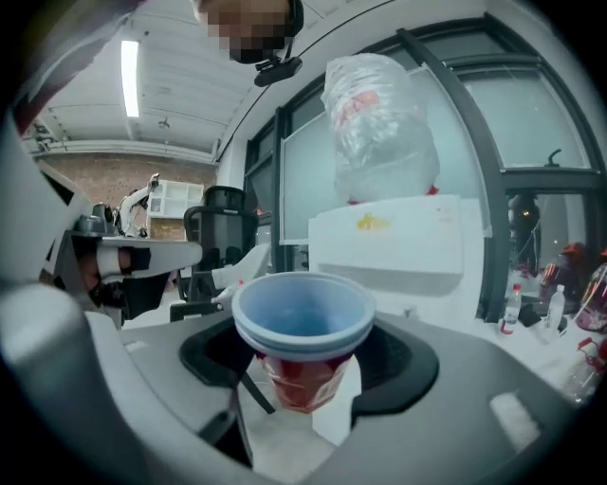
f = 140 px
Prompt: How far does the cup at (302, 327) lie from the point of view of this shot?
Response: 3.9 in

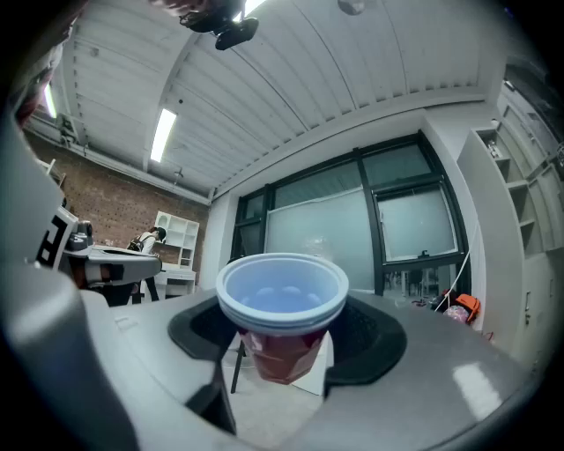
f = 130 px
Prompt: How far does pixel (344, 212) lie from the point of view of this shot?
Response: 59.8 in

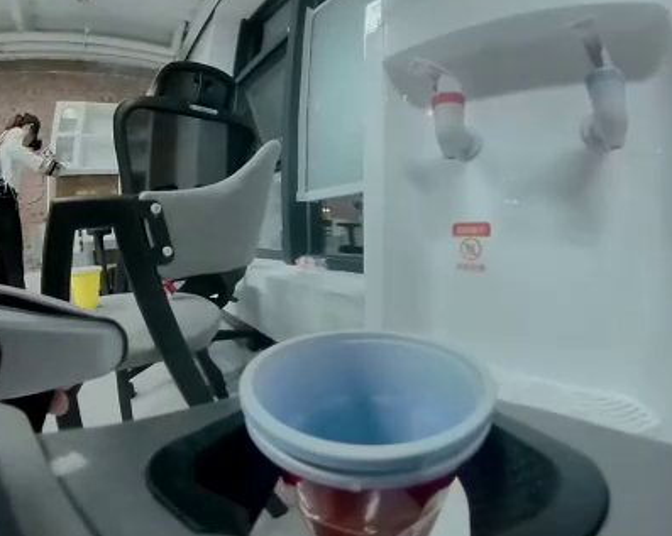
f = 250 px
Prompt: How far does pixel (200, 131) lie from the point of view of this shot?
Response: 29.1 in

